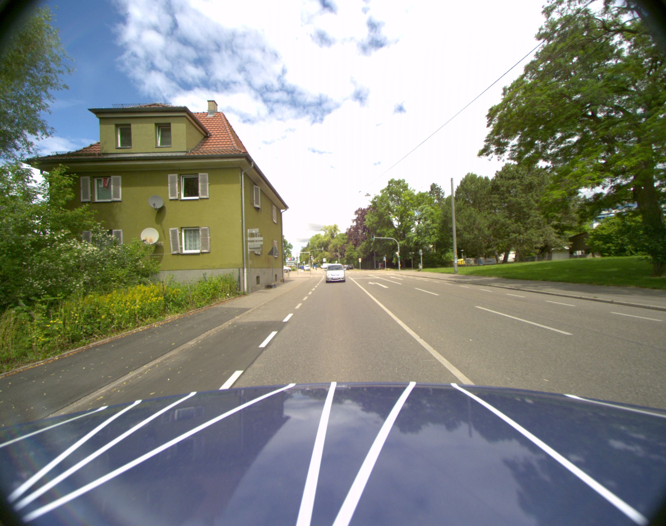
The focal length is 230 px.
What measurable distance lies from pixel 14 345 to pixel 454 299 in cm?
1203

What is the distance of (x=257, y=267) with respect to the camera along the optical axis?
14.1m

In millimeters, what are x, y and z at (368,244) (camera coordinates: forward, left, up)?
(53892, -7895, 4953)

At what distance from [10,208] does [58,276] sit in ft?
7.42

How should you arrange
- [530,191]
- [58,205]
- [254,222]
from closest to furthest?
[58,205]
[254,222]
[530,191]

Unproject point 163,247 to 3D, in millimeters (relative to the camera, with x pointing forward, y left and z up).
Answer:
(11817, 8653, 920)

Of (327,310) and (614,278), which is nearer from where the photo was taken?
(327,310)

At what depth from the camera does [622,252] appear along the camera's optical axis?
23.7m

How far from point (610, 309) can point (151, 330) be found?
541 inches

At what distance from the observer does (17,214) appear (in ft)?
16.3

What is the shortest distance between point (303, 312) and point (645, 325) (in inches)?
352

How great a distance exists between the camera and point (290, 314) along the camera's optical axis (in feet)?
26.1

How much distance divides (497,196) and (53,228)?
44.3 m

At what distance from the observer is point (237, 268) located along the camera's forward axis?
11.8 metres

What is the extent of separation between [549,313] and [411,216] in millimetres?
45149

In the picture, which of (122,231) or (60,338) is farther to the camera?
(122,231)

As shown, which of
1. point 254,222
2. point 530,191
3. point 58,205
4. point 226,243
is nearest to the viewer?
point 58,205

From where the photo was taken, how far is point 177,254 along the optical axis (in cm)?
1174

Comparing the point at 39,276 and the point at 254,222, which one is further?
the point at 254,222

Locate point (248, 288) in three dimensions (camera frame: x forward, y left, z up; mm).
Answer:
(12570, 4609, -1227)

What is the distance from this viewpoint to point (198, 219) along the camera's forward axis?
38.6 feet

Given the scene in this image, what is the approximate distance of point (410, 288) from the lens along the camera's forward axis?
47.3 feet

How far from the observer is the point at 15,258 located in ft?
16.4
